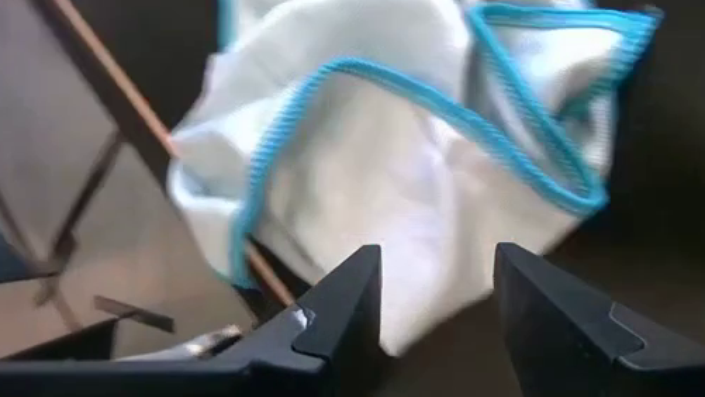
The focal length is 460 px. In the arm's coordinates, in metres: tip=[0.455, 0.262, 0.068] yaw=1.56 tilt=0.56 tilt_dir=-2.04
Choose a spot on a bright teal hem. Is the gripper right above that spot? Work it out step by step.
Bright teal hem: at (441, 104)
Going straight down, the gripper lands at: (517, 227)
Error right in the image ≈ -0.023 m
Error up in the image ≈ 0.042 m
Image right, in the arm's axes = (cos(yaw), sin(yaw)) = (cos(1.56), sin(1.56)) = (0.011, 1.000)
Image up, in the arm's axes = (-sin(yaw), cos(yaw)) = (-1.000, 0.011)
Move = error right × image right + error up × image up = -0.023 × (0.011, 1.000) + 0.042 × (-1.000, 0.011) = (-0.042, -0.023) m
Goal = tip + move = (0.455, 0.262) + (-0.042, -0.023) = (0.413, 0.239) m
Length of the move = √((-0.042)² + (-0.023)²) = 0.048 m
Lined up (within 0.02 m)? 0.048 ≥ 0.02, so no
